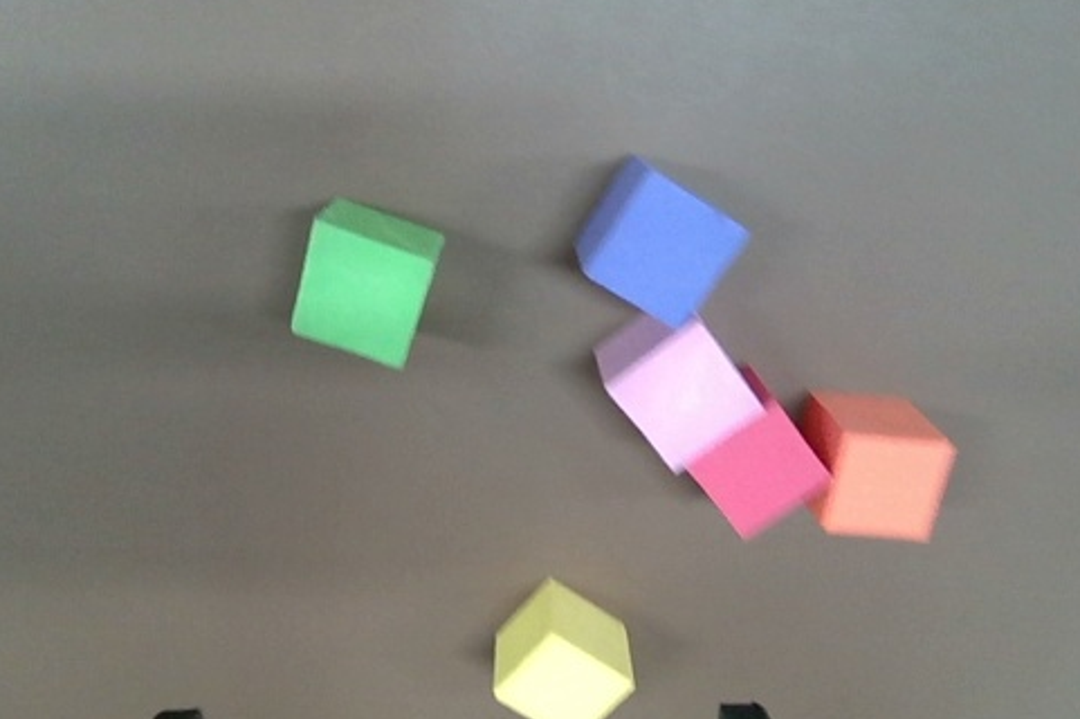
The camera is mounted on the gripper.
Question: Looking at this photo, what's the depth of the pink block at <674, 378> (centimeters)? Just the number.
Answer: 44.8

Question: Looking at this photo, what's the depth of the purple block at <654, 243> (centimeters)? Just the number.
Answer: 42.0

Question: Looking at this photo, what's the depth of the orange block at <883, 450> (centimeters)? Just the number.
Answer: 46.5

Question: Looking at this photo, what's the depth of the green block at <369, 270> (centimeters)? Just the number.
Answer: 42.5

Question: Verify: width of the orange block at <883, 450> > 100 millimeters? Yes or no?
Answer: no

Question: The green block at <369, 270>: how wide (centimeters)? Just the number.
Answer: 6.0

